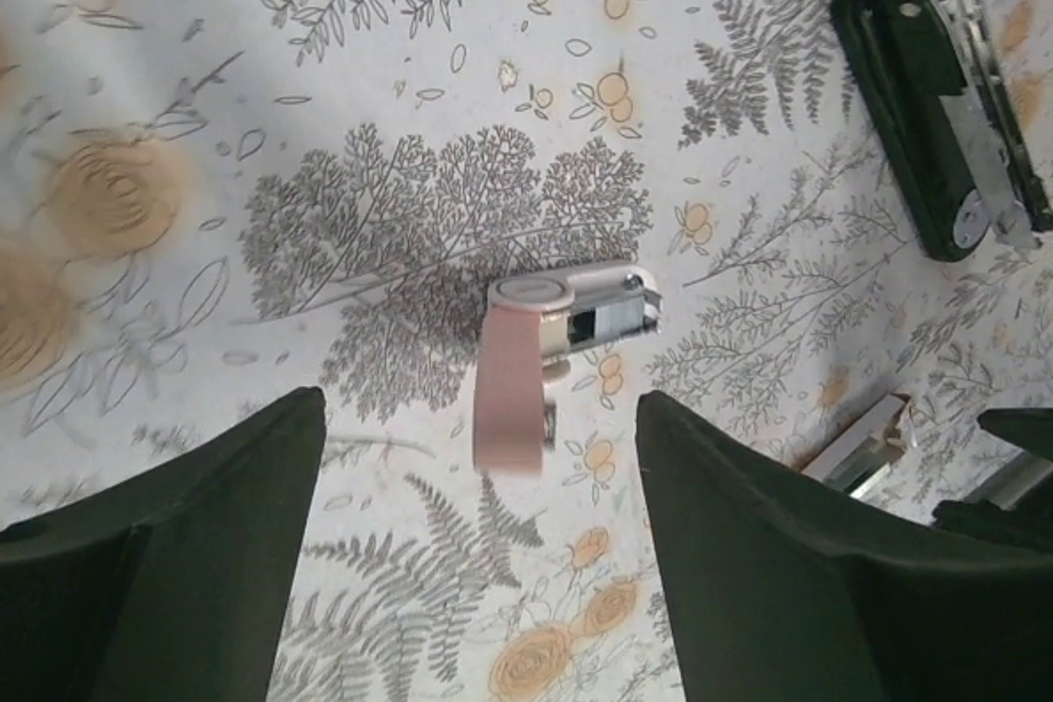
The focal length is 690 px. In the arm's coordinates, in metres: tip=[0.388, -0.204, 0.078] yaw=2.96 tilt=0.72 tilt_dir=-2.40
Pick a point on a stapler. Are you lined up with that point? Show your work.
Stapler: pixel (908, 20)
Where the gripper would land if lowered straight down: (379, 317)
Offset right in the picture ≈ 0.180 m
Offset up in the picture ≈ 0.086 m
Picture right, in the arm's axes = (cos(yaw), sin(yaw)) = (cos(2.96), sin(2.96)) = (-0.984, 0.181)
Picture up, in the arm's axes = (-sin(yaw), cos(yaw)) = (-0.181, -0.984)
Move = offset right × picture right + offset up × picture up = 0.180 × (-0.984, 0.181) + 0.086 × (-0.181, -0.984) = (-0.193, -0.052) m
Goal = tip + move = (0.388, -0.204) + (-0.193, -0.052) = (0.195, -0.256) m
Length of the move = √((-0.193)² + (-0.052)²) = 0.200 m
Lined up (within 0.02 m)? 0.200 ≥ 0.02, so no
